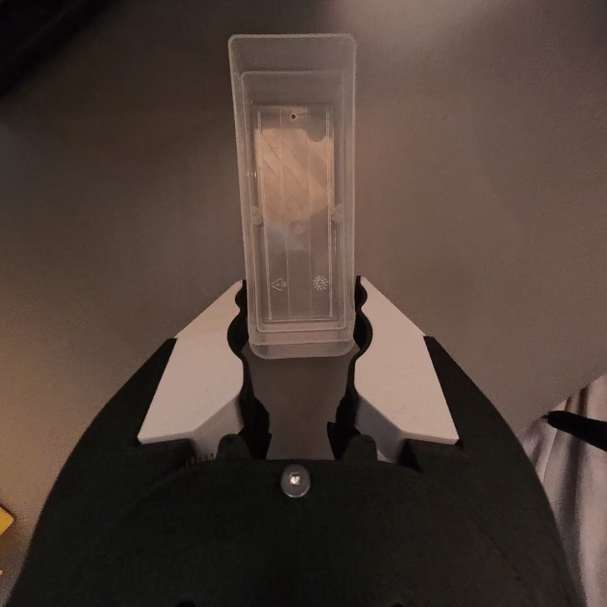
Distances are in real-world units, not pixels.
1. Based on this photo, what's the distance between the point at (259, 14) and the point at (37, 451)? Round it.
0.31 meters
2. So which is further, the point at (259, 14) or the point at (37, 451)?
the point at (37, 451)
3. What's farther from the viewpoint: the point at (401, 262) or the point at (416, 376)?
the point at (401, 262)
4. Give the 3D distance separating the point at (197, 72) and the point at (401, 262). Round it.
0.17 meters
